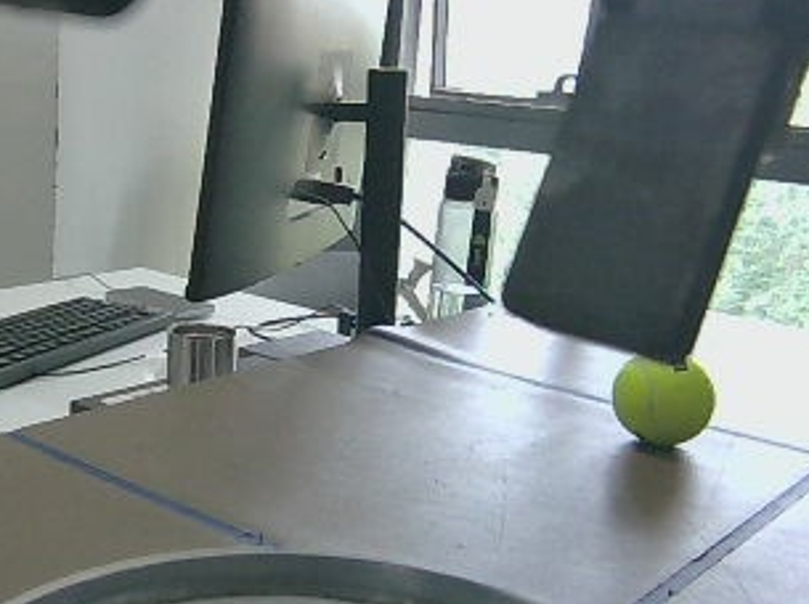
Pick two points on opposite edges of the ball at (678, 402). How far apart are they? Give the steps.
Actual size ~ 6.5 cm
Opposite edges: (614, 402), (714, 402)
Size in pixels = 714 - 614 = 100 px
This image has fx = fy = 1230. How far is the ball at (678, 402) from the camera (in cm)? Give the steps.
Distance = focal length * actual size / size in pixels = 1230 * 6.5 / 100 = 80.0 cm
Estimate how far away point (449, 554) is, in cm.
65.6
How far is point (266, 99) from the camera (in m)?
1.10
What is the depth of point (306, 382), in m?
0.96
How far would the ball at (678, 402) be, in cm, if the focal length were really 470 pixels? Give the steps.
Distance = focal length * actual size / size in pixels = 470 * 6.5 / 100 = 30.6 cm
